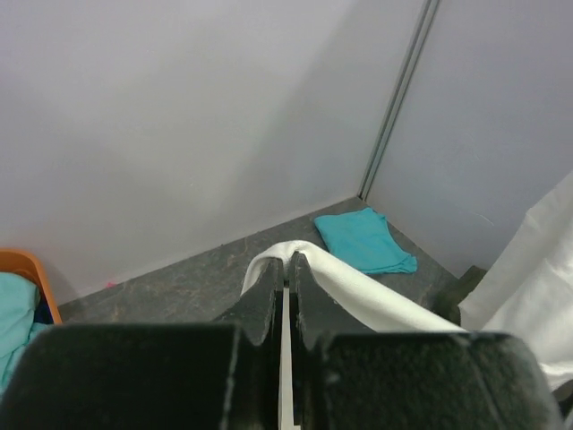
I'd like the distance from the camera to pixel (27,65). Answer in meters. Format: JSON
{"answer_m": 0.454}
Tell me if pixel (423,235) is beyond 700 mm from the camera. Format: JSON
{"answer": true}
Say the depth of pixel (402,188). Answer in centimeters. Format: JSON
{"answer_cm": 103.9}
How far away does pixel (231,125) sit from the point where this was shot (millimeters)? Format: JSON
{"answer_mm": 703}
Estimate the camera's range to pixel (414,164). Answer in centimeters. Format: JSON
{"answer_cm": 98.5}
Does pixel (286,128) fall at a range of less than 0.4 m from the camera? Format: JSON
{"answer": false}
